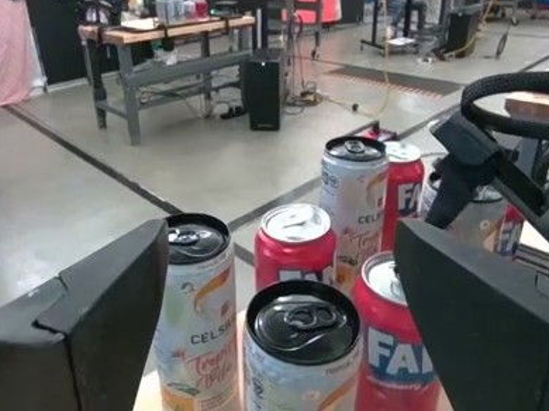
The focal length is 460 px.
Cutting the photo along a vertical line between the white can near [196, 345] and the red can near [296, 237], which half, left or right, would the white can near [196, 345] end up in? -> left
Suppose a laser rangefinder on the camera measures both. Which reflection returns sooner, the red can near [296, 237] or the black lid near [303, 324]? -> the black lid
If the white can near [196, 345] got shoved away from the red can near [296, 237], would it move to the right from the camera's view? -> no
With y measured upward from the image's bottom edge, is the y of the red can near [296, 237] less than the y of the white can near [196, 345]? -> no
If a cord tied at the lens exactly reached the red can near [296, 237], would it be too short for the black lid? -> no
